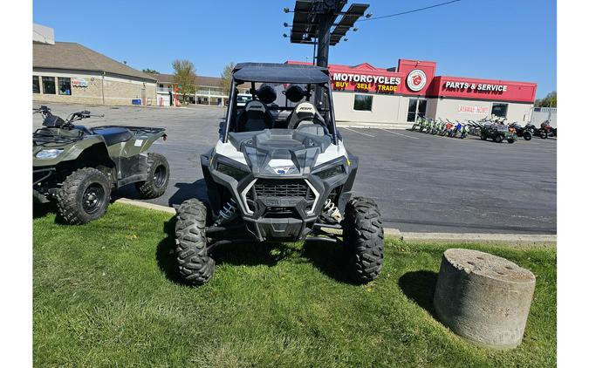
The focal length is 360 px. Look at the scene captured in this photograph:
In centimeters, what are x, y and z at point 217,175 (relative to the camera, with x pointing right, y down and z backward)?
(-75, -8, -357)

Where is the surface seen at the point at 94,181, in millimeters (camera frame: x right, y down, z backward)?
(-2823, -31, -5148)

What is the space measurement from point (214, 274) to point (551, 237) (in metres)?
4.84

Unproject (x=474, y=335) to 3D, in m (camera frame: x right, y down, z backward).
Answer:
(1.52, 1.28, -3.09)

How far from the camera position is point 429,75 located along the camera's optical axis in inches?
1270

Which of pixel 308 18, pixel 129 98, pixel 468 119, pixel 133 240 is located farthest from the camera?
pixel 129 98

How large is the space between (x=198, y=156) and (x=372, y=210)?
8.70 meters

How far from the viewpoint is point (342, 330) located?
3.16 meters

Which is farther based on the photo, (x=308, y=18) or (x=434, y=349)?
(x=308, y=18)

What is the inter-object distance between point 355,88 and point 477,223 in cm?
2596

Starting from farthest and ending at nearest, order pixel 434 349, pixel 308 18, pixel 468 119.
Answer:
pixel 468 119 > pixel 308 18 > pixel 434 349

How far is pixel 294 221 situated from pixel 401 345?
138cm

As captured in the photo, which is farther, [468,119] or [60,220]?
[468,119]

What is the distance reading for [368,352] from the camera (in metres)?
2.91

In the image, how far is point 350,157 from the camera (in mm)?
4402

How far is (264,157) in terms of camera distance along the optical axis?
344cm

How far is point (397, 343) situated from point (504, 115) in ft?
119

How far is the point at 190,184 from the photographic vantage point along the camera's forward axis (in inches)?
308

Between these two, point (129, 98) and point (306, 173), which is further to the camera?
point (129, 98)

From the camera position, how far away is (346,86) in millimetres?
30391

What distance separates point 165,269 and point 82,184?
1979mm

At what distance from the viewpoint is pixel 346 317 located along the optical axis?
3338 mm

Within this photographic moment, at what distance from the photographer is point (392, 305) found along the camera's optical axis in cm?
355
